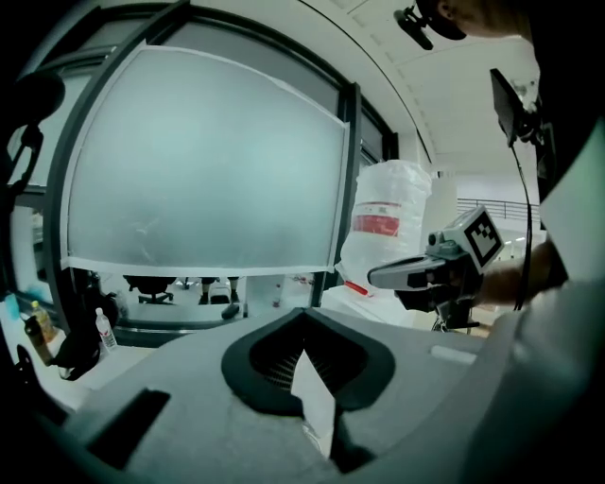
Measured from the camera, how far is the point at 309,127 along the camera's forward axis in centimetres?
83.3

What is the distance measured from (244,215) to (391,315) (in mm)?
736

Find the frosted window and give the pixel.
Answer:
[198,169]

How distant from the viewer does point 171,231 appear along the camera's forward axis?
1.618 feet

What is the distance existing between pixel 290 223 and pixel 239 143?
52.3 cm

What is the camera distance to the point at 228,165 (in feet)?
1.97

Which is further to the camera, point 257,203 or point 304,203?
point 304,203

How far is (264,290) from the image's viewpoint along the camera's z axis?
3.589ft

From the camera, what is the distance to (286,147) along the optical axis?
0.76 meters

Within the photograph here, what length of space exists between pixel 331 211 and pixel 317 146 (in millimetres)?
474

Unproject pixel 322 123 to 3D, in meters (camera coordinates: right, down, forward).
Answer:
(0.146, -0.877, 0.892)

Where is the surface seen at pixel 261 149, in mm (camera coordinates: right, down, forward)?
(-226, -487, 679)

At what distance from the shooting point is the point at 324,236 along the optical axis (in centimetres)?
103.0

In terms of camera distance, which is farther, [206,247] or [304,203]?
[304,203]

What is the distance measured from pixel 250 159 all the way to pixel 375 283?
77.3 centimetres

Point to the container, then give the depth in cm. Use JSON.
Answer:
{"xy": [390, 226], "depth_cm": 38.3}

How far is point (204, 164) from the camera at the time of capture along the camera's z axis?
53.4 cm

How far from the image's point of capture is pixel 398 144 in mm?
1481

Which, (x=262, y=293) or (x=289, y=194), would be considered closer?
(x=289, y=194)
